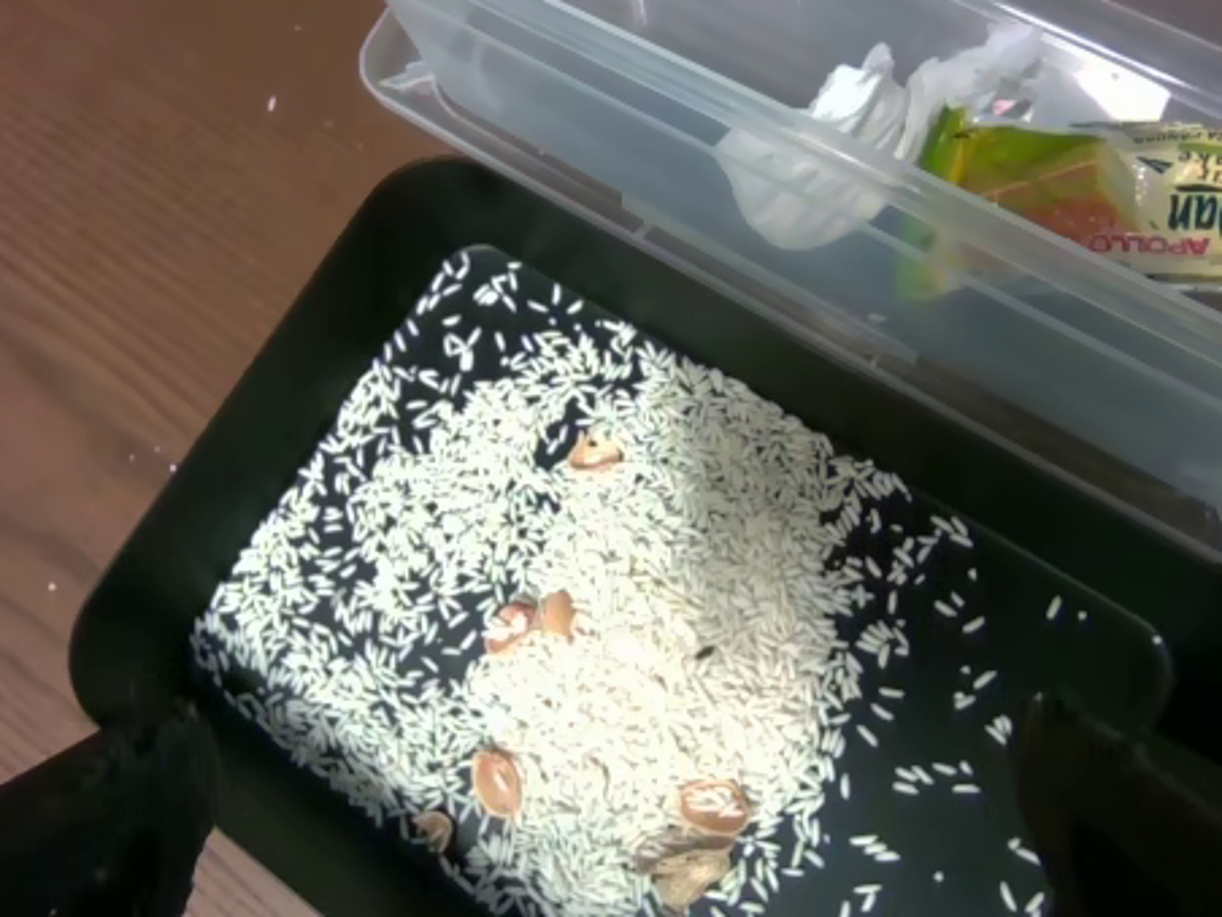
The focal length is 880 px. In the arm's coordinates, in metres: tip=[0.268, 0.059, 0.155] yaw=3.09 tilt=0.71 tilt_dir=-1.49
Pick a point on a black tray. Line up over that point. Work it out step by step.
Black tray: at (442, 209)
Going straight down, the gripper lands at: (665, 689)
Error right in the picture ≈ -0.067 m
Error up in the picture ≈ 0.142 m
Picture right, in the arm's axes = (cos(yaw), sin(yaw)) = (cos(3.09), sin(3.09)) = (-0.999, 0.052)
Picture up, in the arm's axes = (-sin(yaw), cos(yaw)) = (-0.052, -0.999)
Move = error right * picture right + error up * picture up = -0.067 * (-0.999, 0.052) + 0.142 * (-0.052, -0.999) = (0.060, -0.145) m
Goal = tip + move = (0.268, 0.059) + (0.060, -0.145) = (0.328, -0.086) m
Length of the move = sqrt(0.060^2 + (-0.145)^2) = 0.157 m
Lined up before the move (within 0.02 m)? 0.157 >= 0.02, so no
